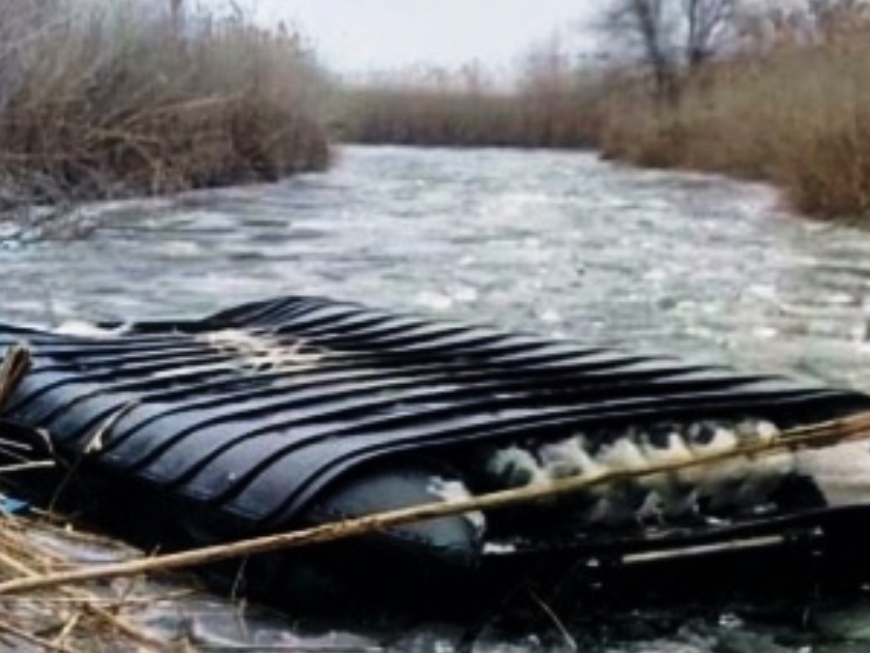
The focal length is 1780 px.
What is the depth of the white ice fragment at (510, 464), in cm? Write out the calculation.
Opposite edges: (483, 470), (544, 470)
Actual span ≈ 8.7 cm
Span in pixels = 544 − 483 = 61 px
Depth = focal length × actual span ÷ span in pixels = 1780 × 8.7 ÷ 61 = 253.9 cm
